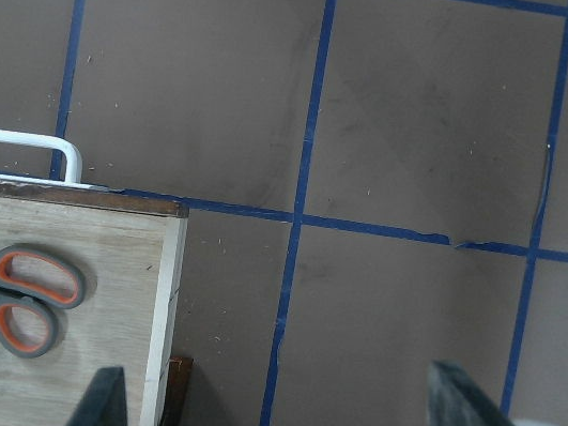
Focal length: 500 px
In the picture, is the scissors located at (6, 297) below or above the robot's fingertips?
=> Above.
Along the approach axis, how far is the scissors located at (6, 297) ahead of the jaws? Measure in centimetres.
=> 19.9 cm.
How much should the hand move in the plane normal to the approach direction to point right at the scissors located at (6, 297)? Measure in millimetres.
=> Left: 182 mm, down: 37 mm.
